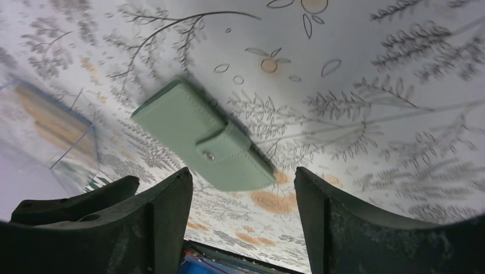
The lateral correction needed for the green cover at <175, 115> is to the left.
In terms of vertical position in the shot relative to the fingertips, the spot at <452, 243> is further down.
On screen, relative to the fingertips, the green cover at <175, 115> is higher.
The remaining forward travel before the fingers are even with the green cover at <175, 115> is 3.7 cm.
